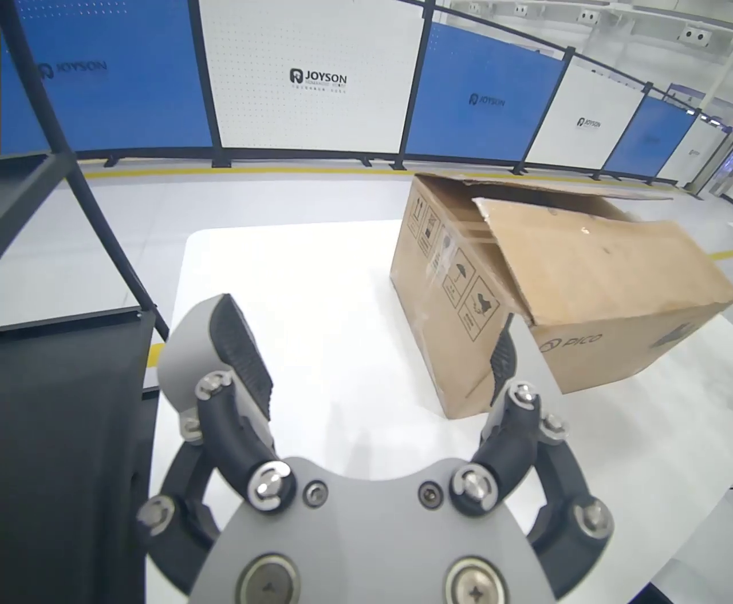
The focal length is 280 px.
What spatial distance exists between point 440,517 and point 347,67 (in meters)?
2.489

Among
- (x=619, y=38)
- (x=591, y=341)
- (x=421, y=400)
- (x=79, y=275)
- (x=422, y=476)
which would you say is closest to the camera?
(x=422, y=476)

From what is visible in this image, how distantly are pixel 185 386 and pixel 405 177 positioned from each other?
8.402 ft

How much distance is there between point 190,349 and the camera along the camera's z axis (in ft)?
0.264

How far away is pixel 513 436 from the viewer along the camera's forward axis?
72 mm

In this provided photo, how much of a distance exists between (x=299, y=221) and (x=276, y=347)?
150.4 centimetres

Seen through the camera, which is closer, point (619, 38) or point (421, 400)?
point (421, 400)

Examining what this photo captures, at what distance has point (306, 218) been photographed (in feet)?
5.651

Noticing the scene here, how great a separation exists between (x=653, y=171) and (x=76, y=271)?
596.4 cm

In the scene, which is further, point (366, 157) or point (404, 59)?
point (366, 157)

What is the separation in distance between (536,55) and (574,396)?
9.734 ft

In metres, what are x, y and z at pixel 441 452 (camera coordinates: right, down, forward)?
(0.066, 0.149, 0.265)

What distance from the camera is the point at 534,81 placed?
2244 mm

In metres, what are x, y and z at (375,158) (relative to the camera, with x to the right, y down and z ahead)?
(0.017, -1.270, 2.404)

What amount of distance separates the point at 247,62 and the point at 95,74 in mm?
899

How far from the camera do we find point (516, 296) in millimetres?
193

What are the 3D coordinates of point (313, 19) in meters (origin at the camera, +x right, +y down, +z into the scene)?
(-0.389, -1.790, 1.624)

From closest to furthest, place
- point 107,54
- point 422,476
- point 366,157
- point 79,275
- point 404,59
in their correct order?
point 422,476 < point 79,275 < point 107,54 < point 404,59 < point 366,157

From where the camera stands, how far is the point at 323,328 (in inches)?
13.77

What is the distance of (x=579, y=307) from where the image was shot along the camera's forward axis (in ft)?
0.625

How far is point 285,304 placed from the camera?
1.204ft

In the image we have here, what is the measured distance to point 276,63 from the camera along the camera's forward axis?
173.9 cm

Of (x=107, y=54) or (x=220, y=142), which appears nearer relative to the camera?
(x=107, y=54)
